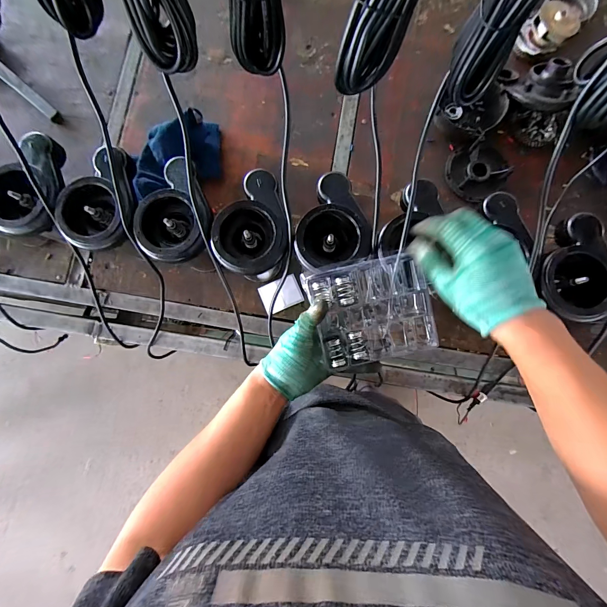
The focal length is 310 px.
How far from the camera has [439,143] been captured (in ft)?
2.15

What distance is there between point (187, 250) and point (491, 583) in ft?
1.61

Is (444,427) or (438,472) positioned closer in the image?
(438,472)

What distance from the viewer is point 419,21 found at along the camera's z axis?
711mm

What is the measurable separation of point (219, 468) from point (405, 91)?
0.83 meters

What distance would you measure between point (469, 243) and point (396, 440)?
0.702 ft

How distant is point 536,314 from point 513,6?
0.925ft

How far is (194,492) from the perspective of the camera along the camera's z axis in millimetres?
353

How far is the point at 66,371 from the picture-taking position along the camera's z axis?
1353 mm

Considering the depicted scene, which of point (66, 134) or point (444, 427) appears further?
point (444, 427)

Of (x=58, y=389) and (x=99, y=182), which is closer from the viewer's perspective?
(x=99, y=182)

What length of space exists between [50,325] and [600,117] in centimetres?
104.8

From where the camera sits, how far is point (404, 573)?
18.4 cm

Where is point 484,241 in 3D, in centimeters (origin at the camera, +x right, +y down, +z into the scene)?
(17.7, -6.1, 29.7)

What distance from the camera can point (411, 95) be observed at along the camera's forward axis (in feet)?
2.29

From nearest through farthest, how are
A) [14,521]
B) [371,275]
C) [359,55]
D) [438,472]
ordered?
[438,472] < [359,55] < [371,275] < [14,521]

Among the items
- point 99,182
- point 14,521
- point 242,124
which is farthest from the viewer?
point 14,521

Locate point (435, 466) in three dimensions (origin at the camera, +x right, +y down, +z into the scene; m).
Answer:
(0.120, 0.148, 0.280)

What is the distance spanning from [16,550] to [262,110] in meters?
1.91

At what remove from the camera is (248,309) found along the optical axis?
652 millimetres

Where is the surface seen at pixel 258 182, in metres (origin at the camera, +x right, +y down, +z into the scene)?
(-0.072, -0.195, 0.492)

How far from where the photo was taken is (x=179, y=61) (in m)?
0.35

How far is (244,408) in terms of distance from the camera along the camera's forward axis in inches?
15.52
